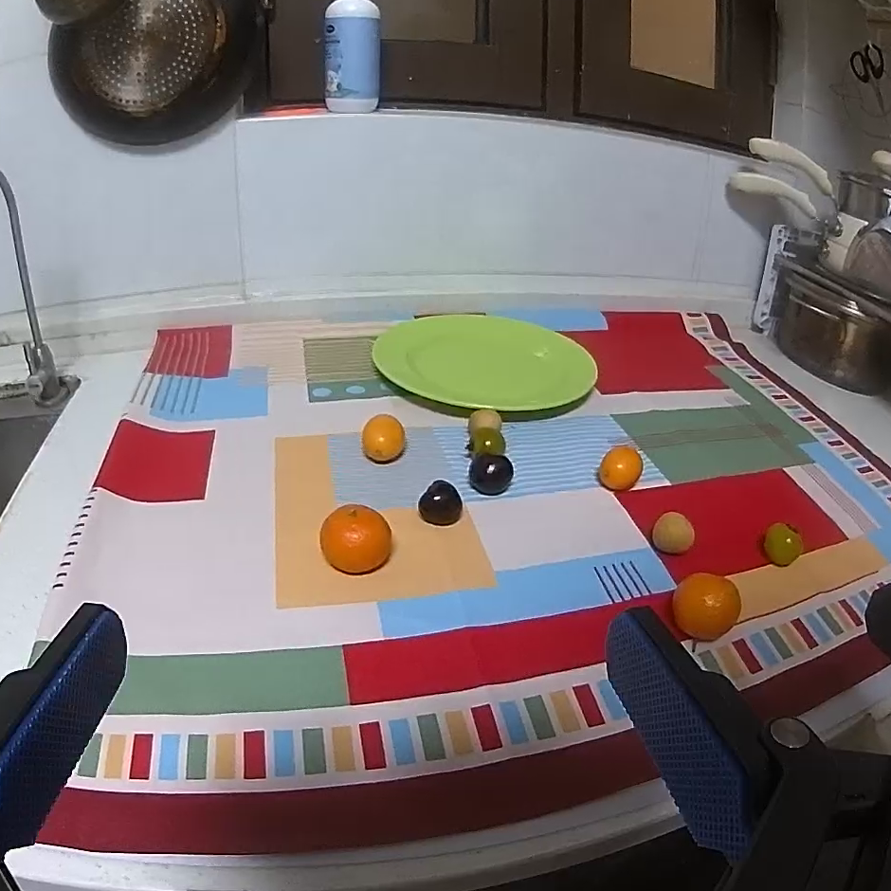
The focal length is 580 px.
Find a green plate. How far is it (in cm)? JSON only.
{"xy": [454, 358], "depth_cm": 58.1}
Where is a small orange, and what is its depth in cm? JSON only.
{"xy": [354, 534], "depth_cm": 32.5}
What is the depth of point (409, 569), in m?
0.339
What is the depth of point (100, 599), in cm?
30.8
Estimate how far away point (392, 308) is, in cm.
65.1
